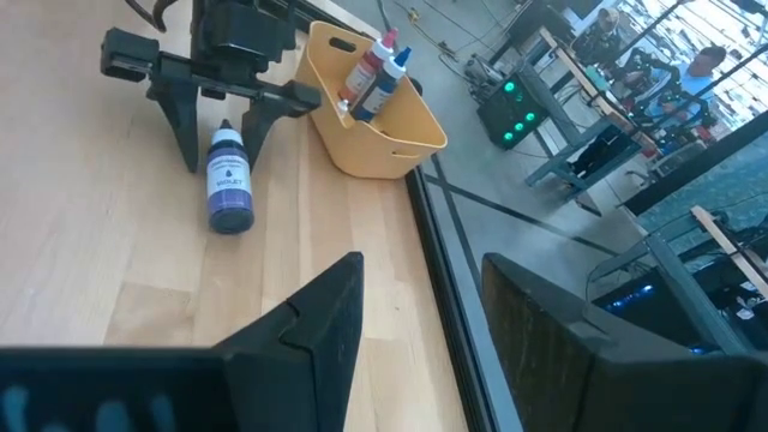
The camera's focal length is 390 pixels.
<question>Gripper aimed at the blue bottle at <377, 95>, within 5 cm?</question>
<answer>Yes</answer>
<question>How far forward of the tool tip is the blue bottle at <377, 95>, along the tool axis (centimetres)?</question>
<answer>43.1</answer>
